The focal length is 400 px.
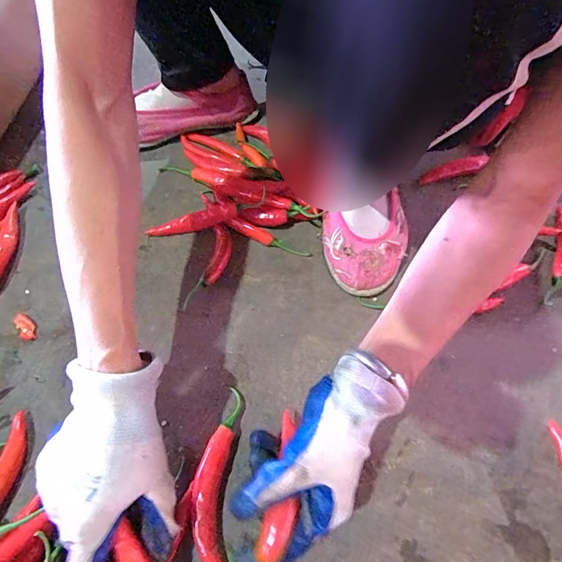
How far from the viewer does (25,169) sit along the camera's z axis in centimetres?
50.5

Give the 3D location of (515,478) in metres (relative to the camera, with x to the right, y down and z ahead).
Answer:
(0.204, 0.174, 0.362)

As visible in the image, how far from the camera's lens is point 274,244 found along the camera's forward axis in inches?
19.00

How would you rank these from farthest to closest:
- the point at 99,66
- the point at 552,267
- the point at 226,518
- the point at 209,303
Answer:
1. the point at 552,267
2. the point at 209,303
3. the point at 226,518
4. the point at 99,66

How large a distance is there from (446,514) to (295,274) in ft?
0.881

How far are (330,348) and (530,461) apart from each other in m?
0.200

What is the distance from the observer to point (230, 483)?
340mm

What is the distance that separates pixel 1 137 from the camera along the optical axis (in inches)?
20.06

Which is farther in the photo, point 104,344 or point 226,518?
point 226,518

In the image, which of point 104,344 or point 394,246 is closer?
point 104,344

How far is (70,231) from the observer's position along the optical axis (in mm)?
277

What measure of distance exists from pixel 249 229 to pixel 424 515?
1.079 feet

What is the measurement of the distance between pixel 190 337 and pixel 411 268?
22.3 centimetres

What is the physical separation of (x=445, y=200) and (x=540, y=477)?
32.8cm

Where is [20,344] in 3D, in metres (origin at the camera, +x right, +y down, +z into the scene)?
(-0.267, 0.066, 0.389)

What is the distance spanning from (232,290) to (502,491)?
31.2 centimetres

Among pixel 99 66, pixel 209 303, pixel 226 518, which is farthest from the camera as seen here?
pixel 209 303

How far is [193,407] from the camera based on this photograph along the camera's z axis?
372 millimetres

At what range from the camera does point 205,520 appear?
0.309m

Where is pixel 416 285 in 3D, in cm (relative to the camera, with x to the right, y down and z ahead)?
(10.9, 0.4, 33.7)

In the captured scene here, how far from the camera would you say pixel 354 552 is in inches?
12.57

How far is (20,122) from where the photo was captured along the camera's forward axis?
1.768 feet

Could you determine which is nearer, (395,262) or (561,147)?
(561,147)
